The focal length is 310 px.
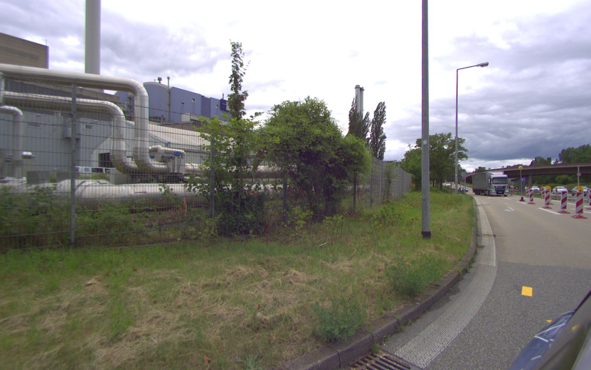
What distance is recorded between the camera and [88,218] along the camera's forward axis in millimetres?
5169

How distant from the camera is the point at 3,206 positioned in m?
4.61

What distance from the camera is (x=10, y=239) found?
4.61 m

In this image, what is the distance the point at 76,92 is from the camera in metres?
4.97

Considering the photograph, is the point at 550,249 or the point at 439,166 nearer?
the point at 550,249

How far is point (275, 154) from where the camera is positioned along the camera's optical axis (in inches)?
334

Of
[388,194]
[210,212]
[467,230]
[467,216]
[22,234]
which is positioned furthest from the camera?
[388,194]

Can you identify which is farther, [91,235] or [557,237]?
[557,237]

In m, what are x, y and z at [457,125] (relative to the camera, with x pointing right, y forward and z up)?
(13.80, 26.73, 4.90)

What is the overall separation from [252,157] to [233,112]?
1.49 metres

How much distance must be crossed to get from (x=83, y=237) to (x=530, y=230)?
1268 centimetres

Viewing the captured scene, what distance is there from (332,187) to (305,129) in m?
2.96

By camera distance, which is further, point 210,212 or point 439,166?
point 439,166

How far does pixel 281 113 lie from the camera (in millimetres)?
9105

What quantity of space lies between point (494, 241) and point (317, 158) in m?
5.34

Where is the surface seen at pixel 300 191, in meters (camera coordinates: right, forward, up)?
(0.15, 9.16, -0.19)

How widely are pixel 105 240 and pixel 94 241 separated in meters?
0.16

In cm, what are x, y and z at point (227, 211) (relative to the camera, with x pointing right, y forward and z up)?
(-155, 709, -58)

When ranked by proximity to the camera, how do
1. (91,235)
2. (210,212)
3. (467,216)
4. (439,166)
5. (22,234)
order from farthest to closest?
(439,166) > (467,216) > (210,212) > (91,235) > (22,234)

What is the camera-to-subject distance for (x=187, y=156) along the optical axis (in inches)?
245

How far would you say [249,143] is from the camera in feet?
22.1

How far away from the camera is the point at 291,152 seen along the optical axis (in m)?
8.42

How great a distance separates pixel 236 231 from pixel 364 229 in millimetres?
3487
